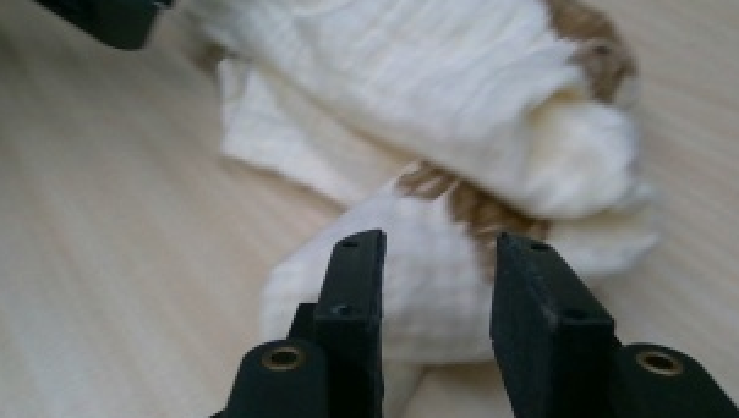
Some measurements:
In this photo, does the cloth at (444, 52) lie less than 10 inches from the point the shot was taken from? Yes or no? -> yes
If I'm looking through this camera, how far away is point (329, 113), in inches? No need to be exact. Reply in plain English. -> From where the picture was taken, point (329, 113) is about 8 inches away.
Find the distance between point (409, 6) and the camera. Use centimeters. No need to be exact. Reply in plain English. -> Along the camera's viewing axis, point (409, 6) is 18 centimeters out.
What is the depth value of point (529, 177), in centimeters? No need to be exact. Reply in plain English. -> The camera is separated from point (529, 177) by 14 centimeters.
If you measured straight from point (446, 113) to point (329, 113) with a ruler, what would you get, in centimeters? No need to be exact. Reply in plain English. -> Measured in 3D, the distance from point (446, 113) to point (329, 113) is 6 centimeters.
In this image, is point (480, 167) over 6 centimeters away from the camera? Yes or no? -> yes
